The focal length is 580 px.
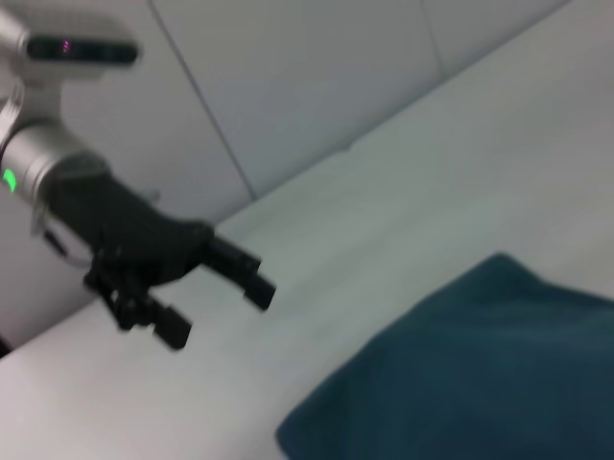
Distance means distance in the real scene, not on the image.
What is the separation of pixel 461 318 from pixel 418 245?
13.0cm

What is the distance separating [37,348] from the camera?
2.519 ft

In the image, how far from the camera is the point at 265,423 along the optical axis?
46.2 centimetres

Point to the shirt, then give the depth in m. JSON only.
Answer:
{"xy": [480, 375], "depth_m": 0.404}

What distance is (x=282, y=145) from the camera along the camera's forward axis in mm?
893

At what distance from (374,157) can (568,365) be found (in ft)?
1.60

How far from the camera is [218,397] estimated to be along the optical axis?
0.52 m

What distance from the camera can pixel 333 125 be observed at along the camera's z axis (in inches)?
36.11

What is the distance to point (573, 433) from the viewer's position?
0.34 metres

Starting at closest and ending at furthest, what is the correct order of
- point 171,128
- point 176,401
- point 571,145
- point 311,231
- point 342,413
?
point 342,413 → point 176,401 → point 571,145 → point 311,231 → point 171,128

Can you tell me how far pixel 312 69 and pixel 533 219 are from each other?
46.6 centimetres

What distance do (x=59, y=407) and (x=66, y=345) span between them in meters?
0.13

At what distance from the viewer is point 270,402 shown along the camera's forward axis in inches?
18.87

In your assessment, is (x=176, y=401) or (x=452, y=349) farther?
(x=176, y=401)

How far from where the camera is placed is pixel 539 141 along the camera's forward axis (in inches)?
25.74

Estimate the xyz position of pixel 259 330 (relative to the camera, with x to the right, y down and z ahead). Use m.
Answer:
(-0.053, 0.097, 0.577)

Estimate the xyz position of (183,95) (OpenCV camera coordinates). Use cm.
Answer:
(-18.1, -19.2, 81.5)

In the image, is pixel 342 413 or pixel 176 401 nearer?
pixel 342 413
